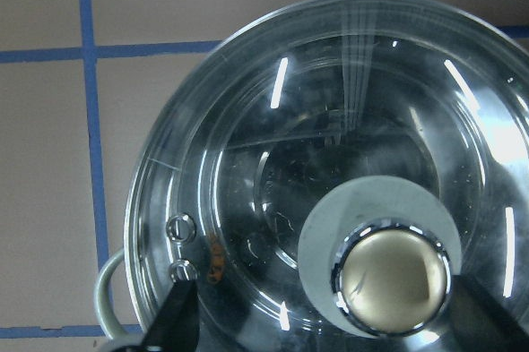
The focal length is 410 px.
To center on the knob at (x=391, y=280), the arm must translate right.
